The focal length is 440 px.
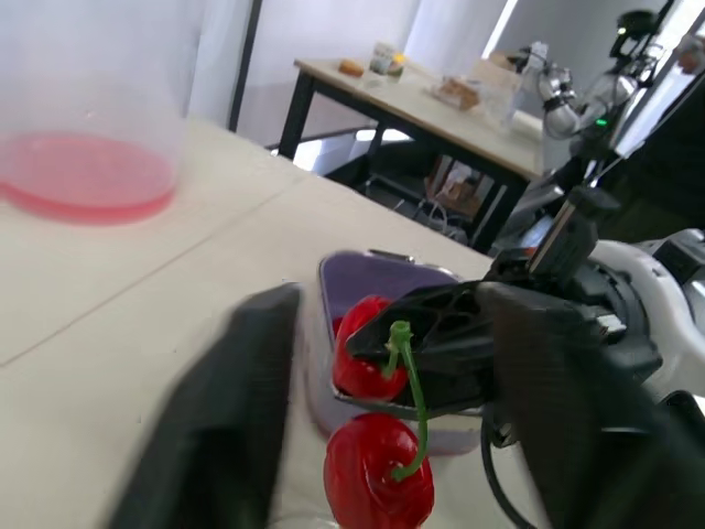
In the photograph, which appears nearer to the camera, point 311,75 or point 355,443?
point 355,443

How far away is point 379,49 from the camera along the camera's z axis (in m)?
1.364

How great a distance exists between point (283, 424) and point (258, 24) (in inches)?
49.95

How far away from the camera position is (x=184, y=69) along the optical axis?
1.285 ft

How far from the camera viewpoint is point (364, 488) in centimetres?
10.2

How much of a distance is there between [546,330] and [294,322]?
46mm

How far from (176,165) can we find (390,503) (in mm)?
453

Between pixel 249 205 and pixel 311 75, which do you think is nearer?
pixel 249 205

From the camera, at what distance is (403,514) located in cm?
10.1

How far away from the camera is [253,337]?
0.073m

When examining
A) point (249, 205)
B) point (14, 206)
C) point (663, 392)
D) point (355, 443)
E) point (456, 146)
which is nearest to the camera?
point (355, 443)

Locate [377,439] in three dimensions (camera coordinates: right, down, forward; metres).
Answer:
(0.006, 0.044, 0.107)

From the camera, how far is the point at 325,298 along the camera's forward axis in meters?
0.291

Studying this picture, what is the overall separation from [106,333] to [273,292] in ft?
0.893

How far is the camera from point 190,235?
1.406 feet

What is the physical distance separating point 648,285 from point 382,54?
137.2cm

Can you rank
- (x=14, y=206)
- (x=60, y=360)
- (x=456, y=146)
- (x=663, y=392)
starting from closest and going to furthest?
(x=663, y=392) < (x=60, y=360) < (x=14, y=206) < (x=456, y=146)

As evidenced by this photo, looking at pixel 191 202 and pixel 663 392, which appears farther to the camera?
pixel 191 202

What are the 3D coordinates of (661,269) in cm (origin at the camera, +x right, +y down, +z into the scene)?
(11.8, 0.2, 16.5)

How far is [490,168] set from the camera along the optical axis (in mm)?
1119

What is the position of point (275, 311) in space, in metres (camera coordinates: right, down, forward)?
(-0.015, 0.009, 0.081)

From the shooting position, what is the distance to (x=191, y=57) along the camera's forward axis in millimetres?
397

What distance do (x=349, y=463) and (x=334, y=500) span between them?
1.2 cm
